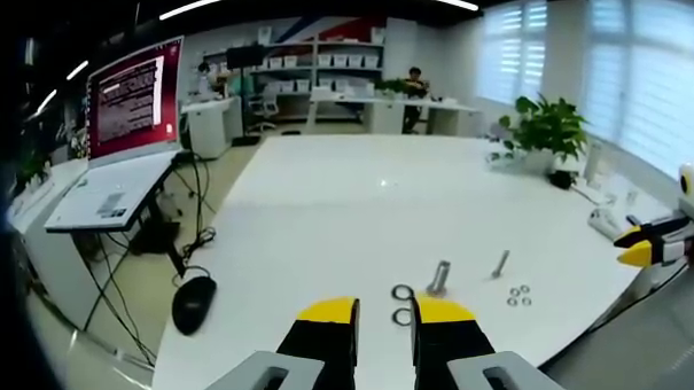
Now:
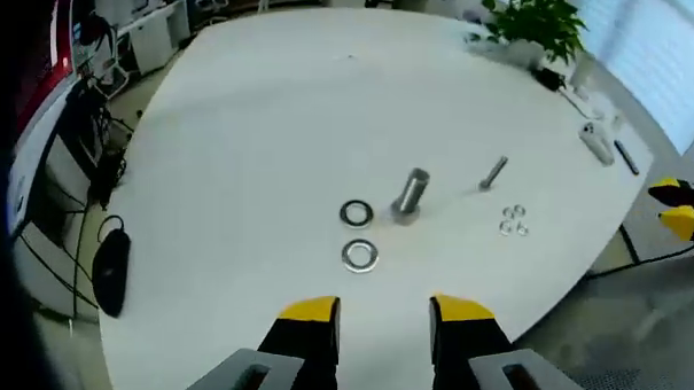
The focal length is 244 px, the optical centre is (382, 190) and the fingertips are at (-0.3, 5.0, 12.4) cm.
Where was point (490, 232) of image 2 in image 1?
[500, 305]
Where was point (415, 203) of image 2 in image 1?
[442, 284]
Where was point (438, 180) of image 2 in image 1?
[460, 270]
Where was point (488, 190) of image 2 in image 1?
[499, 277]
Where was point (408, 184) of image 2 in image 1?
[438, 272]
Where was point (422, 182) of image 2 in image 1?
[446, 268]
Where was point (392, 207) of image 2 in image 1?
[427, 288]
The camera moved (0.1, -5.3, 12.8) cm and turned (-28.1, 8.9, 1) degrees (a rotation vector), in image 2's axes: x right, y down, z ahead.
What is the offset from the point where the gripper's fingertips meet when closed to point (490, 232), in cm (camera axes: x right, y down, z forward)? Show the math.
Match in image 1: (500, 305)
Lens distortion: too large to triangulate
Depth ≈ 27.7 cm
Right of the camera ≈ 13.3 cm
Down from the camera ≈ 5.2 cm
Offset = (right, down, depth) − fingertips = (13.3, 5.2, 27.7) − (-0.3, 5.0, 12.4) = (13.6, 0.2, 15.3) cm
Between the fingers? no
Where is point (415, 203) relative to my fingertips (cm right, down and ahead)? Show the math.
Match in image 1: (442, 284)
Lens distortion: too large to triangulate
Depth ≈ 24.7 cm
Right of the camera = (x − centre x) × depth / focal length = (415 − 382) × 24.7 / 244 = 3.3 cm
Down from the camera = (y − centre y) × depth / focal length = (203 − 190) × 24.7 / 244 = 1.3 cm
Offset = (right, down, depth) − fingertips = (3.3, 1.3, 24.7) − (-0.3, 5.0, 12.4) = (3.6, -3.7, 12.3) cm
Between the fingers? no
